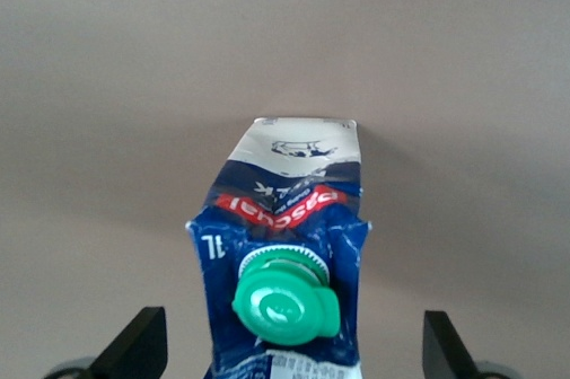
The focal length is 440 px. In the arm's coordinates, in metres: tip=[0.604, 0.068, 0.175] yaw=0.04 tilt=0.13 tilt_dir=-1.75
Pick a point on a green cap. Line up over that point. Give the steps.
Green cap: at (286, 305)
Where the gripper would land: (299, 320)
Offset right in the picture ≈ -0.001 m
Offset up in the picture ≈ 0.021 m
Picture right, in the arm's axes = (cos(yaw), sin(yaw)) = (cos(0.04), sin(0.04)) = (0.999, 0.040)
Picture up, in the arm's axes = (-sin(yaw), cos(yaw)) = (-0.040, 0.999)
Move = offset right × picture right + offset up × picture up = -0.001 × (0.999, 0.040) + 0.021 × (-0.040, 0.999) = (-0.002, 0.021) m
New position = tip + move = (0.604, 0.068) + (-0.002, 0.021) = (0.602, 0.089) m
Length of the move = √((-0.002)² + 0.021²) = 0.021 m
Lined up before moving (within 0.02 m)? 0.021 ≥ 0.02, so no
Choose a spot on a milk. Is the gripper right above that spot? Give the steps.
Milk: at (286, 262)
Where the gripper would land: (299, 320)
Offset right in the picture ≈ -0.002 m
Offset up in the picture ≈ 0.033 m
Picture right, in the arm's axes = (cos(yaw), sin(yaw)) = (cos(0.04), sin(0.04)) = (0.999, 0.040)
Picture up, in the arm's axes = (-sin(yaw), cos(yaw)) = (-0.040, 0.999)
Move = offset right × picture right + offset up × picture up = -0.002 × (0.999, 0.040) + 0.033 × (-0.040, 0.999) = (-0.003, 0.033) m
New position = tip + move = (0.604, 0.068) + (-0.003, 0.033) = (0.601, 0.101) m
Length of the move = √((-0.003)² + 0.033²) = 0.033 m
Lined up (within 0.02 m)? 0.033 ≥ 0.02, so no
